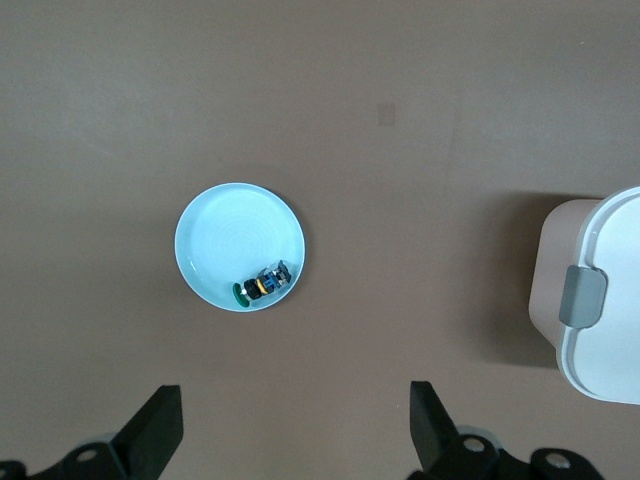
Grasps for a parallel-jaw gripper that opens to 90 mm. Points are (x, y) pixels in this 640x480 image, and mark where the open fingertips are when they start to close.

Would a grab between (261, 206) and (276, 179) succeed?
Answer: Yes

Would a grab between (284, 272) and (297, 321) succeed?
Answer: No

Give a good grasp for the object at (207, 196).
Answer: [[255, 266], [285, 302]]

